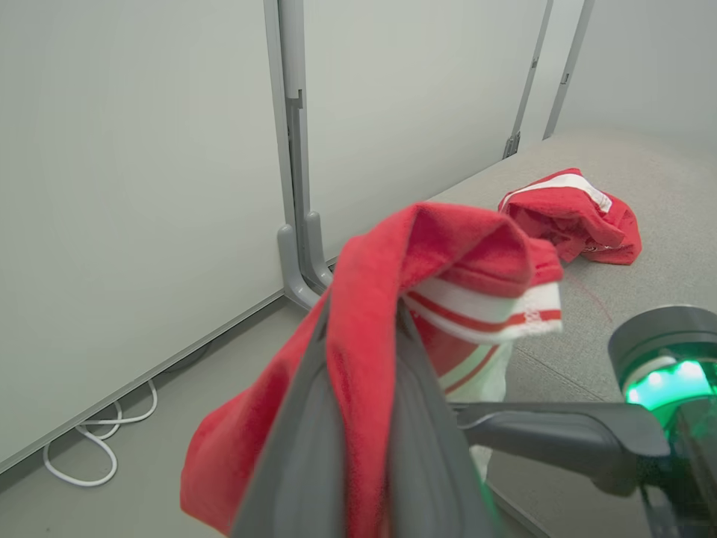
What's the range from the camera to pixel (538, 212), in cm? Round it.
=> Looks like 44 centimetres.
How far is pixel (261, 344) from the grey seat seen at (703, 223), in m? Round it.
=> Best guess: 0.87 metres.
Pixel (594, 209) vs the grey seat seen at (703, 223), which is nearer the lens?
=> Pixel (594, 209) is closer.
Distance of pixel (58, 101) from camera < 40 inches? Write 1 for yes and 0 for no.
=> 1
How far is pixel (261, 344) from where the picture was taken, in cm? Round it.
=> Close to 85 centimetres.
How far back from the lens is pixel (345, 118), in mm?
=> Maybe 774 millimetres.
